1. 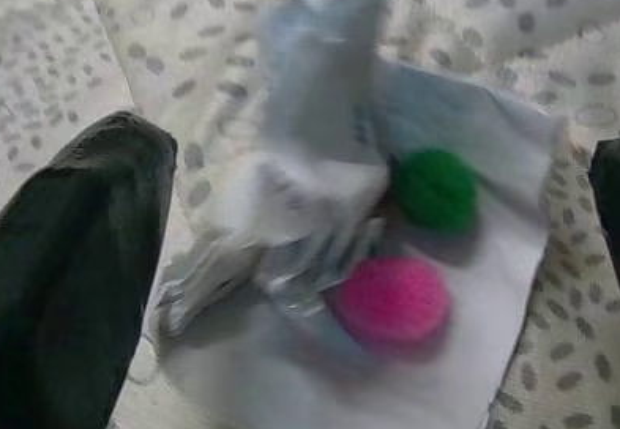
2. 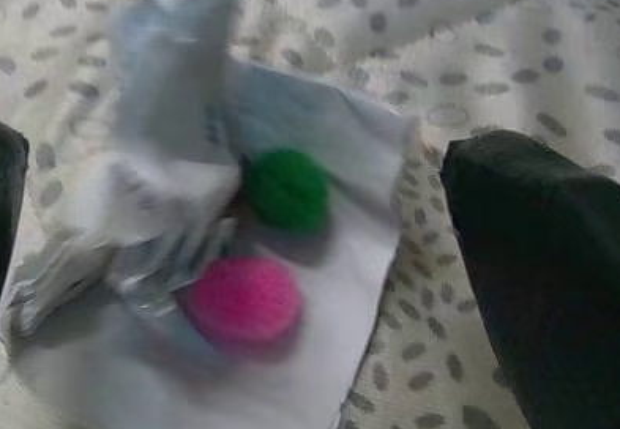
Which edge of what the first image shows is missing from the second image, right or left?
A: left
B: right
A
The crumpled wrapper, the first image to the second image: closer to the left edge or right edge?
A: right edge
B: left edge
B
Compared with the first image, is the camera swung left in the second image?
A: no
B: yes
A
